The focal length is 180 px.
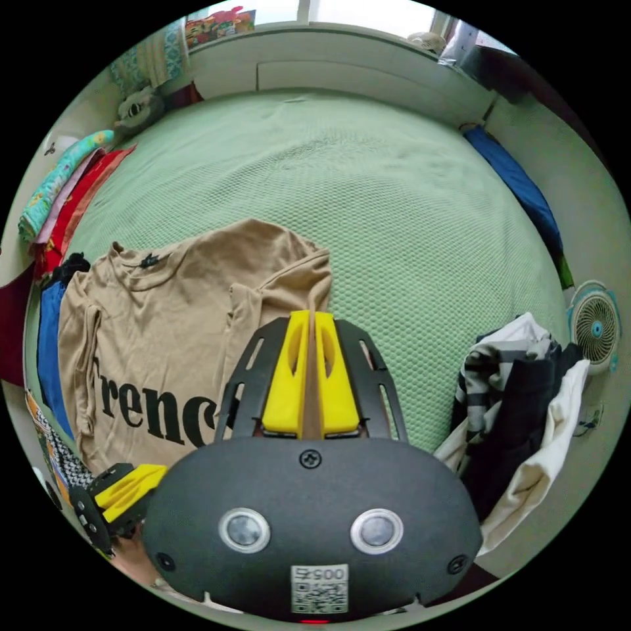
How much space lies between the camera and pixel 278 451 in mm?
45

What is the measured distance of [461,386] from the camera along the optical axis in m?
0.157

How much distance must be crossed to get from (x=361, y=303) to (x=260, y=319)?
102 millimetres

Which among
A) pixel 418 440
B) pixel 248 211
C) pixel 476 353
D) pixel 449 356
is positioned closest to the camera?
pixel 476 353

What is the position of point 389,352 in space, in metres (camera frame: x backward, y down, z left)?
(-0.172, 0.034, -0.071)

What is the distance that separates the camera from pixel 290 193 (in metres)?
0.219

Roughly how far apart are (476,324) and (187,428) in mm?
367

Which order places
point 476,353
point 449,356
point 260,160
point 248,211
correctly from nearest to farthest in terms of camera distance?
point 476,353 < point 449,356 < point 248,211 < point 260,160

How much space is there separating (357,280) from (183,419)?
0.246m

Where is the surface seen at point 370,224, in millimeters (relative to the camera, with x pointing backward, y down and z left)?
(-212, -120, -68)

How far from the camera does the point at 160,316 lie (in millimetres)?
172

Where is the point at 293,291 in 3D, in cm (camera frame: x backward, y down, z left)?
(-18.0, -2.6, 2.4)

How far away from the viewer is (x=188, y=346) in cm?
16.7

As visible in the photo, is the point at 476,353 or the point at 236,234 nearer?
the point at 476,353

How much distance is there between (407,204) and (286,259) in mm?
211

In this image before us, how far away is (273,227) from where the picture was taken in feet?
0.591

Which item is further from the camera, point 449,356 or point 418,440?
point 449,356

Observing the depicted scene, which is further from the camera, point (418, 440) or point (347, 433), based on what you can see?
point (418, 440)

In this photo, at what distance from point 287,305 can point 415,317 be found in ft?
0.444

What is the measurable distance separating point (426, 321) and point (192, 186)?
16.08 inches

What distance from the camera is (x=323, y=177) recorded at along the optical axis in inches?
9.18

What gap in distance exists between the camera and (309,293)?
17.9 cm

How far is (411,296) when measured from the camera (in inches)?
7.43
